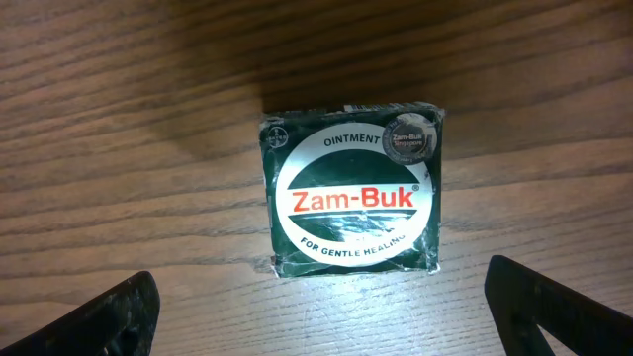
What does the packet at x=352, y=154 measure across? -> 6.2 cm
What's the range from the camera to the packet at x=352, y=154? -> 11.1 cm
